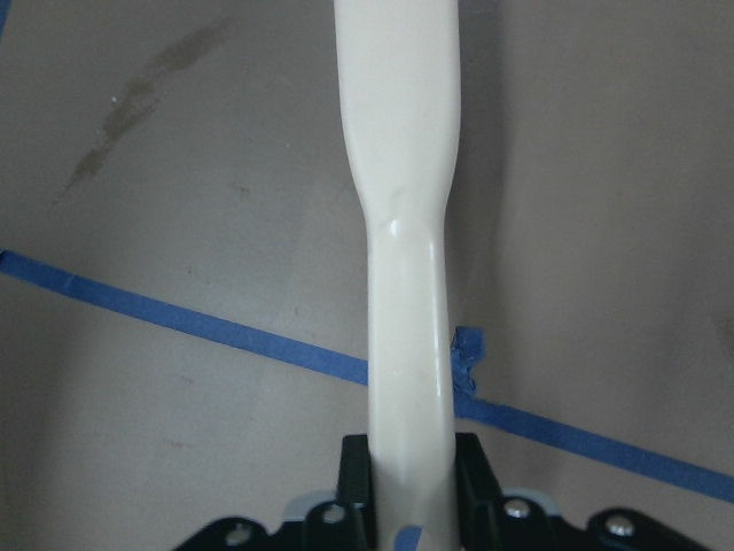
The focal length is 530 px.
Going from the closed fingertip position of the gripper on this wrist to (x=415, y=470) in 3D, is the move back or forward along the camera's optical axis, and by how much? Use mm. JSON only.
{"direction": "back", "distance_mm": 22}

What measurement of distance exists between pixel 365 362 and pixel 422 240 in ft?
0.275

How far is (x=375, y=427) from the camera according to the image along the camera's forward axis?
0.471 ft

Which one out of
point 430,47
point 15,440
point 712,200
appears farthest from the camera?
point 15,440

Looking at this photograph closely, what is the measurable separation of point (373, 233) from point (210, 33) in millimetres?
135

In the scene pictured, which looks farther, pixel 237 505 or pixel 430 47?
pixel 237 505

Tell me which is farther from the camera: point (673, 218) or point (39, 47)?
point (39, 47)

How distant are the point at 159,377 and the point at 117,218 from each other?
0.070m

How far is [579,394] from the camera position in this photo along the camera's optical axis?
21.1 centimetres

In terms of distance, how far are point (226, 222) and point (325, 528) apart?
0.481 feet

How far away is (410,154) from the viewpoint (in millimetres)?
153

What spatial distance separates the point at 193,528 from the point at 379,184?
0.552 ft

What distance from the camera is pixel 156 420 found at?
225 mm

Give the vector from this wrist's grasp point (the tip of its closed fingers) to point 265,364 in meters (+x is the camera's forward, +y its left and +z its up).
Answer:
(0.062, 0.055, 0.021)

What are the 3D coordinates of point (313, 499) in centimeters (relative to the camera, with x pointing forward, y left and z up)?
(11.8, 1.2, -5.0)

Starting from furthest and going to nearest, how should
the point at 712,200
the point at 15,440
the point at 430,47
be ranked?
the point at 15,440
the point at 712,200
the point at 430,47

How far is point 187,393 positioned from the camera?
224 millimetres

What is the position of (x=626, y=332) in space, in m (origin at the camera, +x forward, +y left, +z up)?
(0.210, -0.101, -0.022)

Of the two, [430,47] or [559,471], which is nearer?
[430,47]

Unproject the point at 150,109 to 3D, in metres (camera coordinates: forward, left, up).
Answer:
(0.227, 0.093, 0.071)

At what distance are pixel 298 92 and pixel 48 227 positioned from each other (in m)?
0.123

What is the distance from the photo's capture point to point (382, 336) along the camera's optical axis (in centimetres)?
14.6

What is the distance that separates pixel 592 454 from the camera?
0.690 ft

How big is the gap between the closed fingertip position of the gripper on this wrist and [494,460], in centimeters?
6.8

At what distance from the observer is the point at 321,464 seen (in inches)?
8.63

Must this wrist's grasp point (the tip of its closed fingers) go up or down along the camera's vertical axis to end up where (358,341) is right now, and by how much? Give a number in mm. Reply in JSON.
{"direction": "up", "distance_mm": 31}

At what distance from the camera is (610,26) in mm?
212
